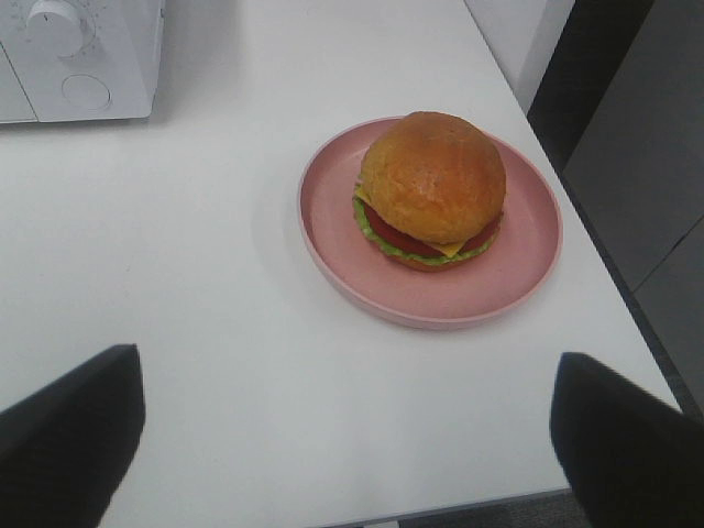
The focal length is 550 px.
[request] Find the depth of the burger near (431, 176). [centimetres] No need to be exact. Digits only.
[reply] 36
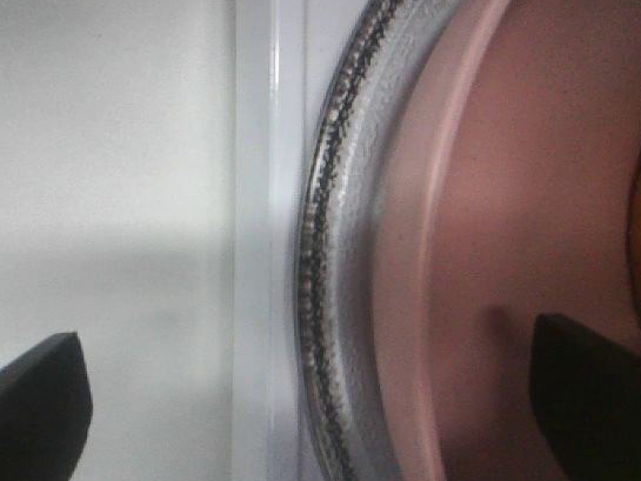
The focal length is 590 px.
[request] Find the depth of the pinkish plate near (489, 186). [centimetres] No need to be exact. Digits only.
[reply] 14
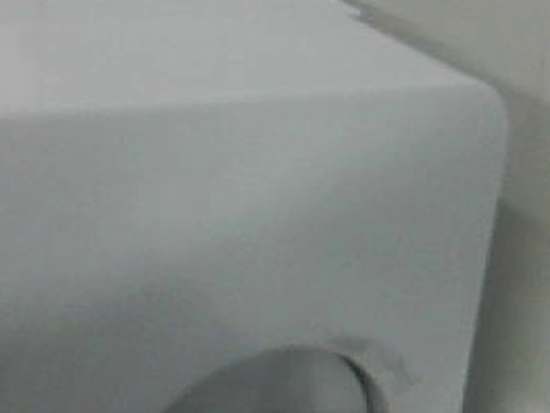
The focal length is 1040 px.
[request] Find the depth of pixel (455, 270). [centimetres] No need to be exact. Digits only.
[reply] 12
